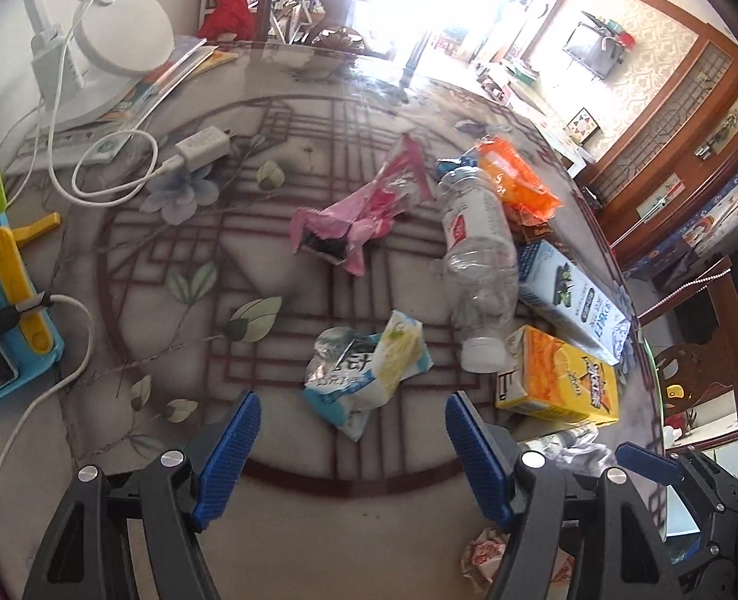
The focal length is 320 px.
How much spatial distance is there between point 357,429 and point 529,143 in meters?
0.602

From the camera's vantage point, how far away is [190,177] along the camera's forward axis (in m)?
0.227

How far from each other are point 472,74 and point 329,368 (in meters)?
4.504

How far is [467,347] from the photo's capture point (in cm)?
20.7

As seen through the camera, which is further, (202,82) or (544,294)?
(202,82)

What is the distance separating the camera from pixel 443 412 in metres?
0.200

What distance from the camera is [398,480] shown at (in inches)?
6.69

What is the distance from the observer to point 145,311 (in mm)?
168

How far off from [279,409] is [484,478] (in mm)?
127

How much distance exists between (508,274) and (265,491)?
0.707 feet

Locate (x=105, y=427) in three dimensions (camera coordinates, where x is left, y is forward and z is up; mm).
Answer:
(155, 126, -73)

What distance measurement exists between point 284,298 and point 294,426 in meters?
0.083

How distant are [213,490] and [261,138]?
0.306 m

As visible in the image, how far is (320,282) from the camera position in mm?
218

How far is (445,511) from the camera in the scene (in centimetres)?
16.7

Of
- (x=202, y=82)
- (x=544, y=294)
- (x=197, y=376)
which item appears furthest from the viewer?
(x=202, y=82)

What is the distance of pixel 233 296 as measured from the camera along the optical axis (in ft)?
0.633

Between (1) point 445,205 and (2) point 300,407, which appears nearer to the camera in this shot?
(2) point 300,407

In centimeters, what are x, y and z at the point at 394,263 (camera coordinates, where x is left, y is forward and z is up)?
(-2.0, 24.6, 2.8)

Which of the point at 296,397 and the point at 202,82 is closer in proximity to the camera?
the point at 296,397

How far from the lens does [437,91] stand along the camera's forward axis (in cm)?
48.3

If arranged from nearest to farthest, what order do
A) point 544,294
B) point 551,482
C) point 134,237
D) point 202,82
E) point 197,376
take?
point 551,482 → point 197,376 → point 134,237 → point 544,294 → point 202,82

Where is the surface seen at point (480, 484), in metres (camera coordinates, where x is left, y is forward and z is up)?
(-0.034, 0.078, -0.054)
